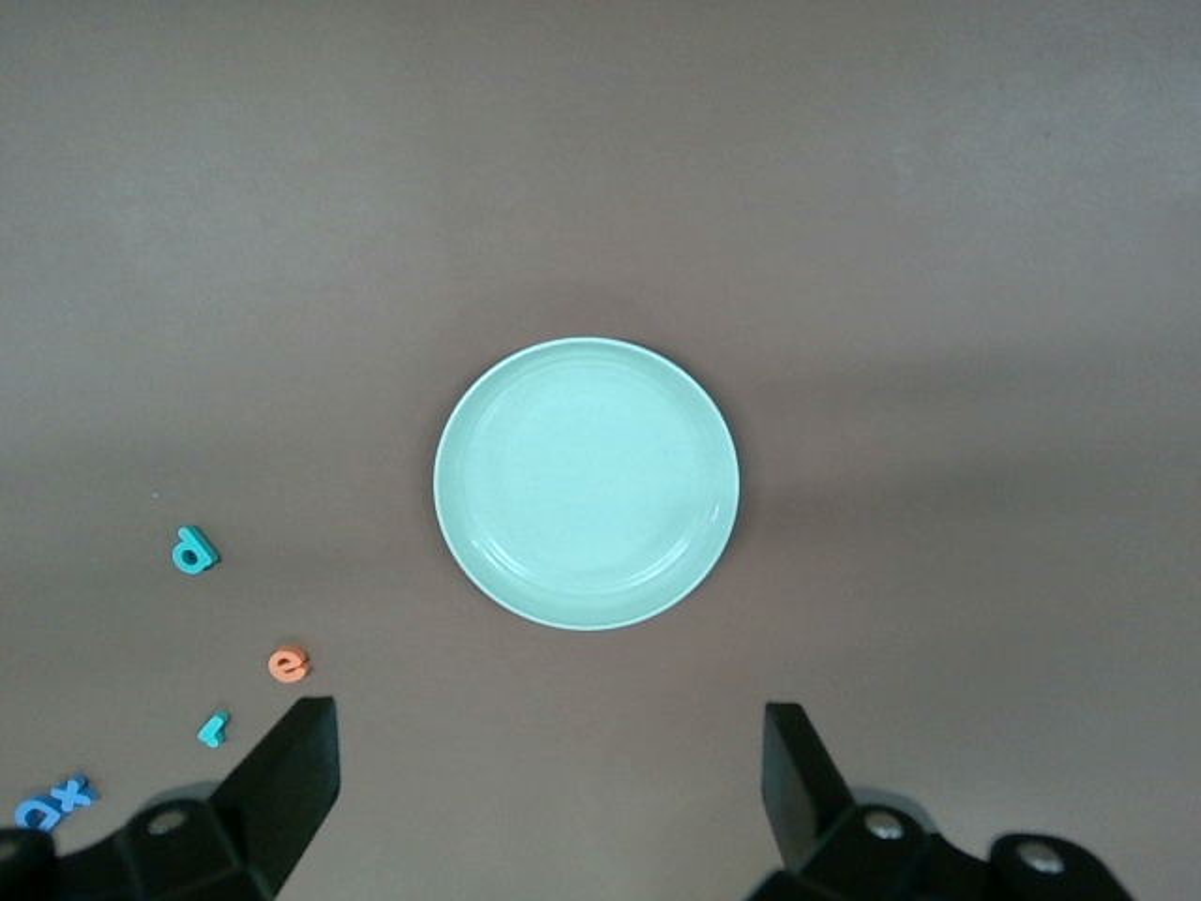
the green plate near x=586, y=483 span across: 20.0cm
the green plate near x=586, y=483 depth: 49.3cm
